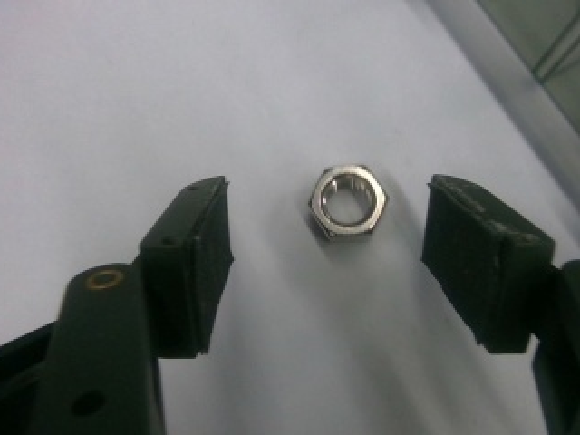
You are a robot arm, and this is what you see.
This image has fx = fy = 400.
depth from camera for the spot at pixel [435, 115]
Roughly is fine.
approximately 124 mm

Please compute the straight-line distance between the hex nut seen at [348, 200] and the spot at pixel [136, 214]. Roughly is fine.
approximately 70 mm

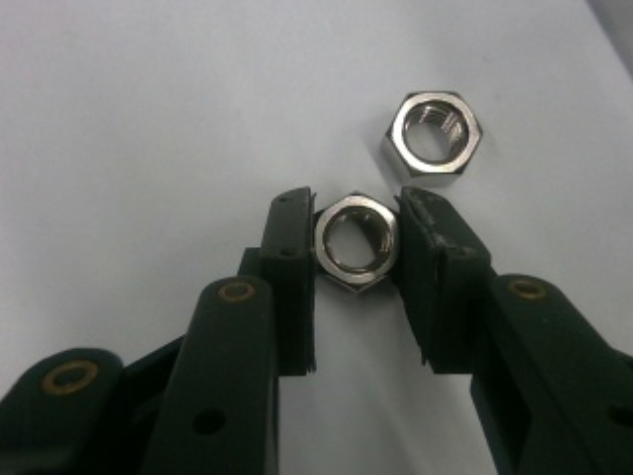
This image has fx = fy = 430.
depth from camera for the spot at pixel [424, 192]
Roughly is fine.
approximately 106 mm

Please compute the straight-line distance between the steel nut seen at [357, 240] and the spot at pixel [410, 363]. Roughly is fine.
approximately 34 mm

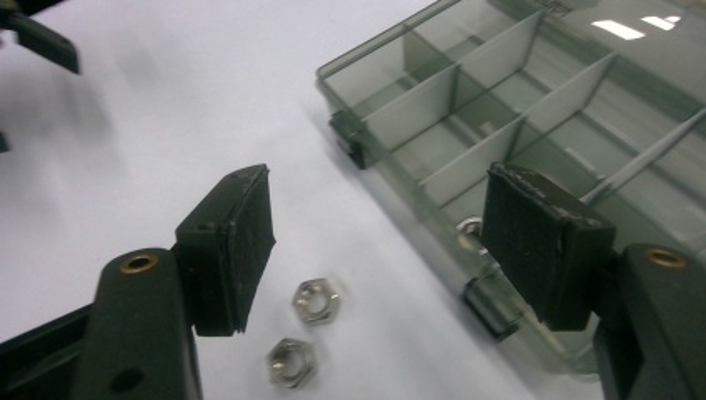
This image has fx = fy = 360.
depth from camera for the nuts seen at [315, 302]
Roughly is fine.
approximately 190 mm

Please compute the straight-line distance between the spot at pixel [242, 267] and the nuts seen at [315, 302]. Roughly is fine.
approximately 116 mm

